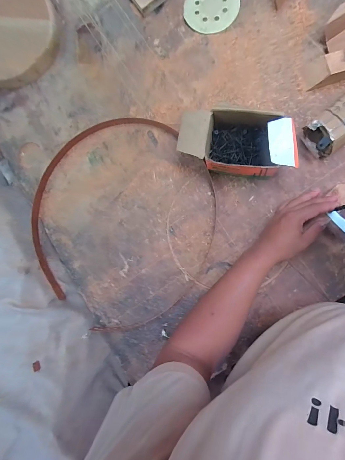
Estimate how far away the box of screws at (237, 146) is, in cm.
44.8
